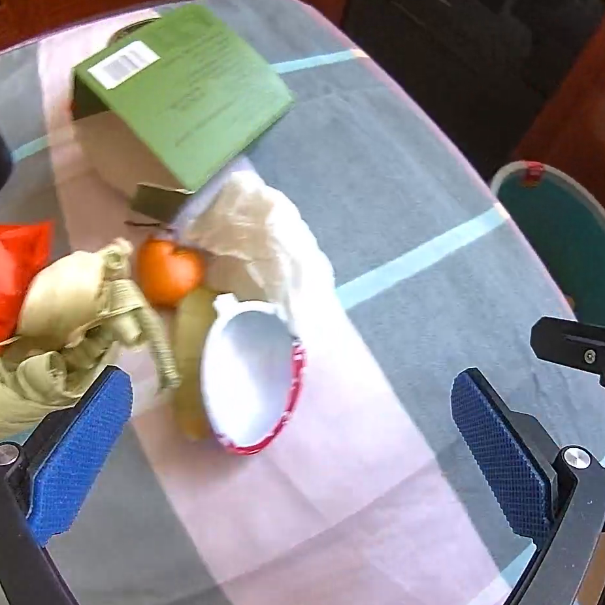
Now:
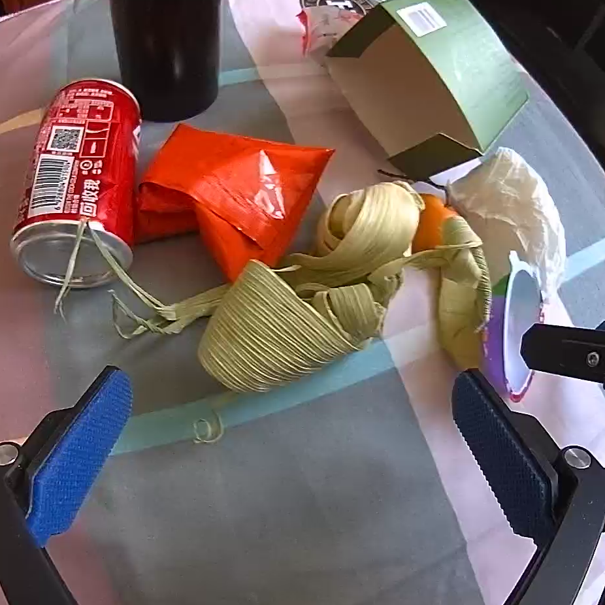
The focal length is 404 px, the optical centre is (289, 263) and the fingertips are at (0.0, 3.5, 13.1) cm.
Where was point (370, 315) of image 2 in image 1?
[47, 382]
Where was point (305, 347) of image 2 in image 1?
[0, 410]
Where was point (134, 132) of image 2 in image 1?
out of view
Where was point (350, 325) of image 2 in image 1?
[40, 390]
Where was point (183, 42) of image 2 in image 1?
out of view
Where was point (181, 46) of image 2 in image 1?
out of view
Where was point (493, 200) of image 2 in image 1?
[226, 234]
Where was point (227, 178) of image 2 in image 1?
out of view
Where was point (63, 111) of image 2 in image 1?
out of view
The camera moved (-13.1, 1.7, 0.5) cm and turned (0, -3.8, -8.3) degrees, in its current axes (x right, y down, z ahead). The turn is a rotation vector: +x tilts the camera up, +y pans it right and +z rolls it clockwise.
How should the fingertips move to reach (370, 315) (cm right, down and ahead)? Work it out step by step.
Match in image 1: (47, 382)
Lens distortion: too large to triangulate
Estimated depth ≈ 14.8 cm
Right of the camera = (x − centre x) × depth / focal length = (370 − 289) × 14.8 / 404 = 3.0 cm
Down from the camera = (y − centre y) × depth / focal length = (315 − 263) × 14.8 / 404 = 1.9 cm
From the fingertips = (right, down, depth) − fingertips = (3.0, 1.9, 14.8) − (0.0, 3.5, 13.1) = (3.0, -1.6, 1.7) cm
Would the fingertips close on that exact spot? no
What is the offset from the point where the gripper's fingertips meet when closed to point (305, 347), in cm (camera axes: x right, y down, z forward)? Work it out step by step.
Match in image 1: (0, 410)
Lens distortion: too large to triangulate
Estimated depth ≈ 13.8 cm
Right of the camera = (x − centre x) × depth / focal length = (305 − 289) × 13.8 / 404 = 0.5 cm
Down from the camera = (y − centre y) × depth / focal length = (347 − 263) × 13.8 / 404 = 2.9 cm
From the fingertips = (right, down, depth) − fingertips = (0.5, 2.9, 13.8) − (0.0, 3.5, 13.1) = (0.5, -0.6, 0.7) cm
Would the fingertips close on that exact spot? maybe
